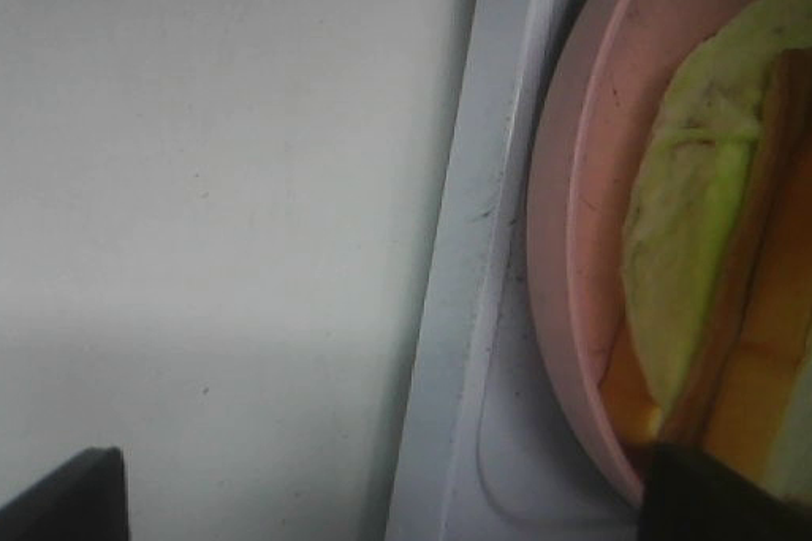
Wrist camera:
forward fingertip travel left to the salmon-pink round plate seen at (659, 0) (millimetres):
145
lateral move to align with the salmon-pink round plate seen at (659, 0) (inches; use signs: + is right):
3.3
